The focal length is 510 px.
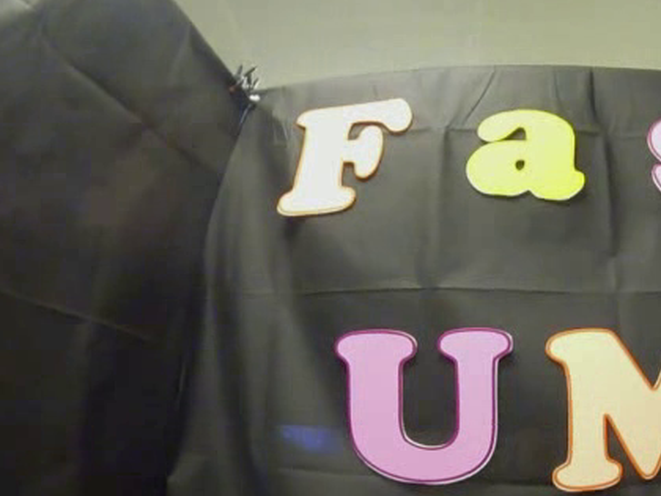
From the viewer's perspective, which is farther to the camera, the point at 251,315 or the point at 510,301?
the point at 251,315

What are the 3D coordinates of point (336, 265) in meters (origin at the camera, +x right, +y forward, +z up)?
(0.010, 0.960, -0.037)

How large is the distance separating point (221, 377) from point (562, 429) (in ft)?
2.088

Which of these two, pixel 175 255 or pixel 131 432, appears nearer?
pixel 131 432

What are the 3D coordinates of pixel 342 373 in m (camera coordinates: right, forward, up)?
(0.015, 0.849, -0.248)

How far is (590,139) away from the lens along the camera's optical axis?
870 mm

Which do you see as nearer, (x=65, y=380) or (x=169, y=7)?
(x=65, y=380)

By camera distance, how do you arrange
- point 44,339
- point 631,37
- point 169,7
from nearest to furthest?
point 44,339 → point 169,7 → point 631,37

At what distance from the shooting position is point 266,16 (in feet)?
7.561

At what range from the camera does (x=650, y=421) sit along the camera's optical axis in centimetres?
59.1

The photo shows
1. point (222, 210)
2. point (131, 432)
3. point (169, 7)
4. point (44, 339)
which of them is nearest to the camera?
point (44, 339)

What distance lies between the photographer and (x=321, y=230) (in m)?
1.014

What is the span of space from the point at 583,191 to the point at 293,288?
58.9 centimetres

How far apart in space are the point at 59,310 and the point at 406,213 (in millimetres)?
645

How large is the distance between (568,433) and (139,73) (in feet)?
3.341

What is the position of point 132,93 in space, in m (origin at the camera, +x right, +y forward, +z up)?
(-0.374, 0.825, 0.321)

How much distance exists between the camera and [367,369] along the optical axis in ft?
2.736

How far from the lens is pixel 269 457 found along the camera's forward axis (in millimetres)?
840

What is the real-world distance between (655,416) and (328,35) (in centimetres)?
242.6

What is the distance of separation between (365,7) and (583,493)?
2.365m

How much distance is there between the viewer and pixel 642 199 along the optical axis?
0.765 m

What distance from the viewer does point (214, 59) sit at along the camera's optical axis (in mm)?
1104

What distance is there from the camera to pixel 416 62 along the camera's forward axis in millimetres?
2460
